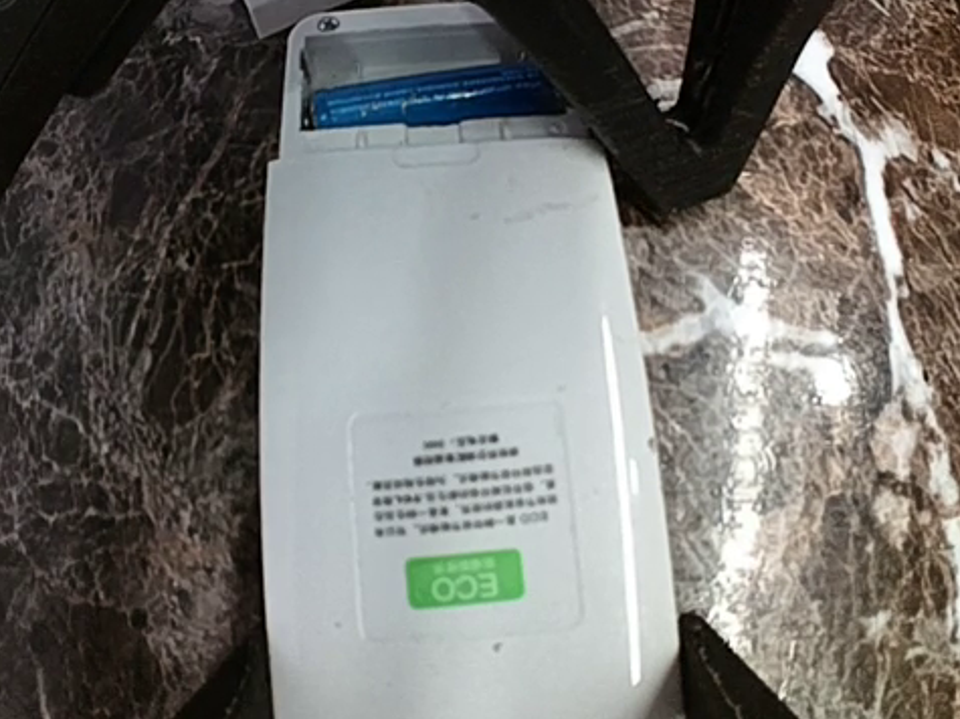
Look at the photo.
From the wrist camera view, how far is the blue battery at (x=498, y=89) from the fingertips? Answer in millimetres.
89
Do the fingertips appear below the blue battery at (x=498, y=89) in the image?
yes
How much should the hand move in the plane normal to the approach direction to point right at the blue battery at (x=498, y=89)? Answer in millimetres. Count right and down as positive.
3, -72
